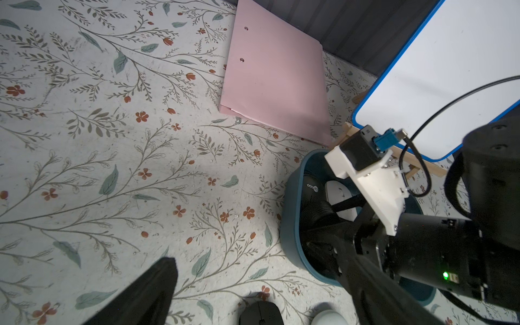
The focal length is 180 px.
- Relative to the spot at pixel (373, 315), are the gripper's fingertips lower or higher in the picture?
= Higher
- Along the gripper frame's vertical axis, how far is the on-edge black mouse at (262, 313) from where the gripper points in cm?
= down: 15.2
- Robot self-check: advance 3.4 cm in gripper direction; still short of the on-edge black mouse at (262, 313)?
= Yes
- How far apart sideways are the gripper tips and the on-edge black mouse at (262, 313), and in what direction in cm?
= right: 0.4
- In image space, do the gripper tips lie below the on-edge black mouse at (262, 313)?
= No
